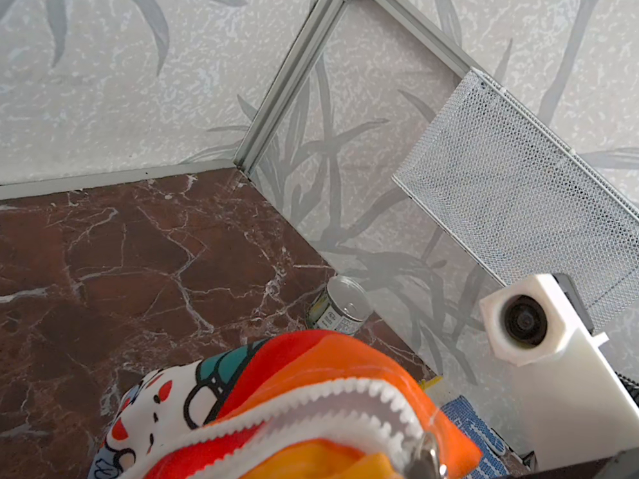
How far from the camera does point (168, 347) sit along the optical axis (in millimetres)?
475

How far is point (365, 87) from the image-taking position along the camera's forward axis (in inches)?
28.57

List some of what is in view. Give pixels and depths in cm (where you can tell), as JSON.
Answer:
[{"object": "metal slider", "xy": [429, 460], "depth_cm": 9.0}, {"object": "white zipper teeth", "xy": [314, 393]}]

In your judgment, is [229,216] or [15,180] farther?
[229,216]

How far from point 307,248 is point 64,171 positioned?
343 mm

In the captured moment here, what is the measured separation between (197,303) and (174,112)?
276 millimetres

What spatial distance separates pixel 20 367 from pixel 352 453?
15.56 inches

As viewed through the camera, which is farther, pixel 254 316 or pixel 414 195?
pixel 414 195

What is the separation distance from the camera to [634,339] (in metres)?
0.598

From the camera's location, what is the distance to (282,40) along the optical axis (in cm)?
71.6

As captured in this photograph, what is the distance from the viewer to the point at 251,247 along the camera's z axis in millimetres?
667

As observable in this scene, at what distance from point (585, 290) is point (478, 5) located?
42.7cm

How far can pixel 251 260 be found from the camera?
0.645 metres

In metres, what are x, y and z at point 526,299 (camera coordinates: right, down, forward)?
(0.088, 0.024, 0.172)

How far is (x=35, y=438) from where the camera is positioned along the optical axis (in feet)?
1.195

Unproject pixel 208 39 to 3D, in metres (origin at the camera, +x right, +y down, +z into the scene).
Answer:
(-0.143, -0.249, 0.610)

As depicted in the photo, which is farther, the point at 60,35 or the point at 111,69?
the point at 111,69

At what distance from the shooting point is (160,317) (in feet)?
1.629
